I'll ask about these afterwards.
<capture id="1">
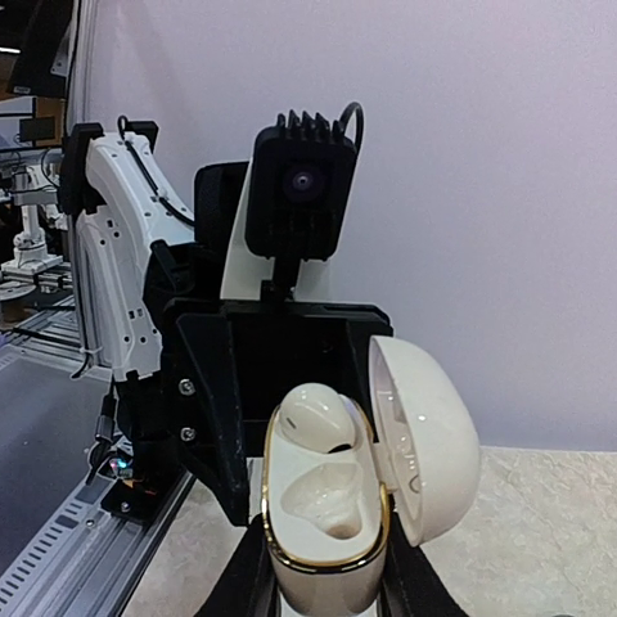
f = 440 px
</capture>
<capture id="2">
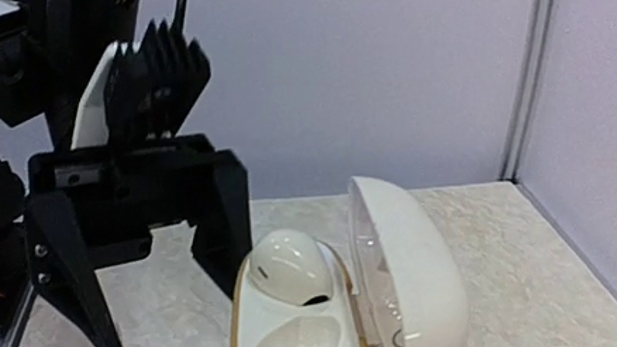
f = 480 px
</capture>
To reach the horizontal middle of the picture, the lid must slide left.
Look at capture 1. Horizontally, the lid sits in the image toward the right.
